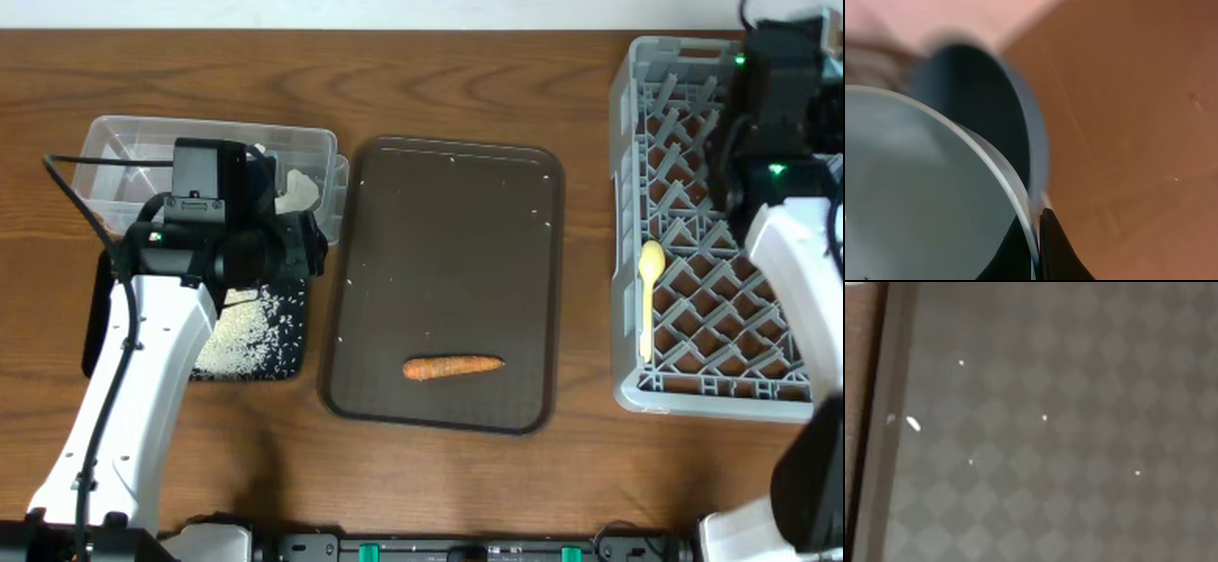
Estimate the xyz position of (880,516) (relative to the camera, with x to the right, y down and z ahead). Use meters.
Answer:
(-0.059, 0.037, 0.242)

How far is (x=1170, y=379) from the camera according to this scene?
0.295 metres

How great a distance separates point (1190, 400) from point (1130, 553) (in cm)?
7.5

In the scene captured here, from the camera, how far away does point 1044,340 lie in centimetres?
26.7

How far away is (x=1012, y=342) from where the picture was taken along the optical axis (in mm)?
260

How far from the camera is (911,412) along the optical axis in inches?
9.61

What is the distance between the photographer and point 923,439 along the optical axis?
0.247m

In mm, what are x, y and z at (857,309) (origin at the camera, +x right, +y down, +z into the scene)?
(-67, -43, 234)

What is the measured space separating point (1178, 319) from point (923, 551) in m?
0.154

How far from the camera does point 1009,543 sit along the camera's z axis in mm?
268

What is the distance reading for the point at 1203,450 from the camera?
30.6 centimetres

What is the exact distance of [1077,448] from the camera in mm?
278

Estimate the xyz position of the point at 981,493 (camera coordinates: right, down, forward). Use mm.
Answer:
(-22, 29, 260)

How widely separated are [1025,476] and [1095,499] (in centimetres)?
3.6

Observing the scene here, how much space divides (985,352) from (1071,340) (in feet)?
0.132

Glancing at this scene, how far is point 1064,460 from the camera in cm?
27.5
